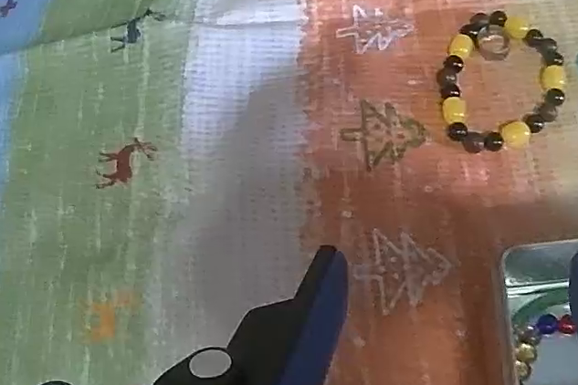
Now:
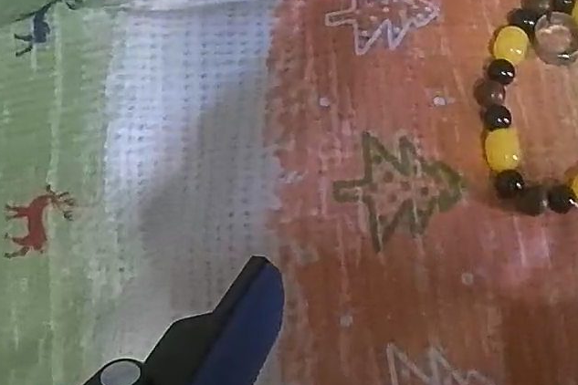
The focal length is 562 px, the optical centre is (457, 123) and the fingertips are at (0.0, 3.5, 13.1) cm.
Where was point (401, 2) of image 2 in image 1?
[387, 22]
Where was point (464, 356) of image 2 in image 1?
[425, 239]
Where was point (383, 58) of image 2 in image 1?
[375, 56]
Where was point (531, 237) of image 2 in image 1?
[473, 166]
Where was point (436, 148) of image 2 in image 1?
[409, 110]
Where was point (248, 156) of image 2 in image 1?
[284, 113]
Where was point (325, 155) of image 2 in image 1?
[336, 112]
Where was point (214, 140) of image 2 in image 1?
[259, 106]
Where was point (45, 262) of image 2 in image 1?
[128, 189]
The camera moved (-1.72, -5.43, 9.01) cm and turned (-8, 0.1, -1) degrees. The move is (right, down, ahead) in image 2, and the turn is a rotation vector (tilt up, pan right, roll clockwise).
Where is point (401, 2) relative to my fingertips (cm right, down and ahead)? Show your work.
In image 1: (387, 22)
Lens distortion: small
With the camera's turn undone = (387, 22) rotated by (8, -0.1, 1) degrees = (386, -63)
Parallax in y = -63 - 2 = -65 px
Pixels from centre = -63 - 123 = -186 px
Depth = (focal length * move down - pixels from centre * move ahead) / parallax = (562 * (-5.43) - (-186) * 9.01) / (-65) = (-3051.66 - (-1675.86)) / (-65) = -1375.8 / (-65) = 21.2 cm
Right of the camera = (x - centre x) * depth / focal length = (401 - 457) * 21.2 / 562 = -2.1 cm
Down from the camera = (y - centre y) * depth / focal length = (2 - 123) * 21.2 / 562 = -4.6 cm
Offset = (right, down, depth) - fingertips = (-2.1, -4.6, 21.2) - (0.0, 3.5, 13.1) = (-2.1, -8.1, 8.1) cm
Is that point where the fingertips would close? no
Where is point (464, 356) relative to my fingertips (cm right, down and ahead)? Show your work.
In image 1: (425, 239)
Lens distortion: large, but it has little effect on this depth
With the camera's turn undone = (425, 239) rotated by (8, -0.1, 1) degrees = (423, 158)
Parallax in y = 158 - 356 = -198 px
Pixels from centre = 158 - 123 = 35 px
Depth = (focal length * move down - pixels from centre * move ahead) / parallax = (562 * (-5.43) - 35 * 9.01) / (-198) = (-3051.66 - 315.35) / (-198) = -3367.01 / (-198) = 17.0 cm
Right of the camera ≈ 0.2 cm
Down from the camera ≈ 7.5 cm
Offset = (right, down, depth) - fingertips = (0.2, 7.5, 17.0) - (0.0, 3.5, 13.1) = (0.2, 4.0, 3.9) cm
Is that point where the fingertips would close? no
